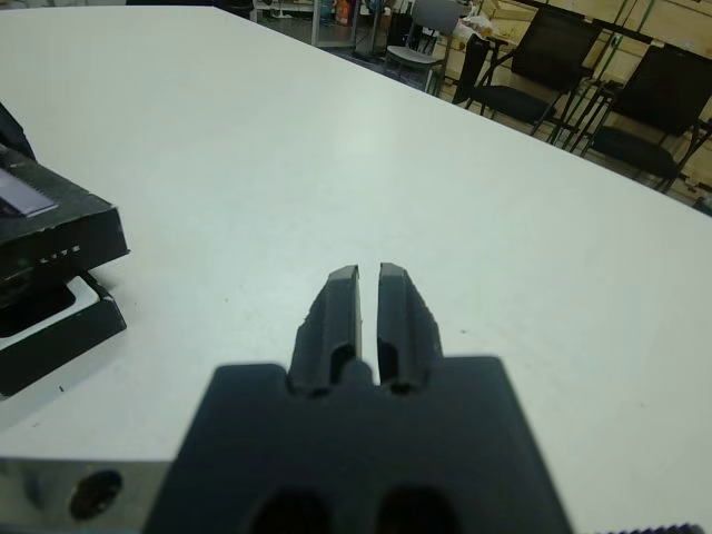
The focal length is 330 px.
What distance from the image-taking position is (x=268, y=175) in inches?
11.01

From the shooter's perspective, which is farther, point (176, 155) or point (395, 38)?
point (395, 38)

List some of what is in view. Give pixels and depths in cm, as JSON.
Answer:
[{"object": "lid", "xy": [55, 223], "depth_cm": 12.1}]

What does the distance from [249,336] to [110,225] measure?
7.6 cm

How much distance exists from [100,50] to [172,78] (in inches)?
5.54

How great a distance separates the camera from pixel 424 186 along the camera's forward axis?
31.7cm

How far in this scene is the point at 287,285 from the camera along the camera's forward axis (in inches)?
7.67

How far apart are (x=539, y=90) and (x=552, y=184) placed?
2800 mm

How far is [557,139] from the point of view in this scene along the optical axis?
2631 millimetres

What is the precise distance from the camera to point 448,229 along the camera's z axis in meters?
0.271

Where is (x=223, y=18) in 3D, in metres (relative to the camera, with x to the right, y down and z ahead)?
(-0.309, -0.574, 0.698)

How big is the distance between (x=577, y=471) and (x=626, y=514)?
0.080 feet

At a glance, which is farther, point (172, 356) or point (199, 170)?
point (199, 170)

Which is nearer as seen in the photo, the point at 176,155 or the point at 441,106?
the point at 176,155

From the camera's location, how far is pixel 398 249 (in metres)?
0.240

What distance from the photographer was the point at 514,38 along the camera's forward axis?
2817mm

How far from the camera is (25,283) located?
119 mm

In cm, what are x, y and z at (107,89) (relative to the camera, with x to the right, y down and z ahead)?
(-27.7, -20.9, 34.5)
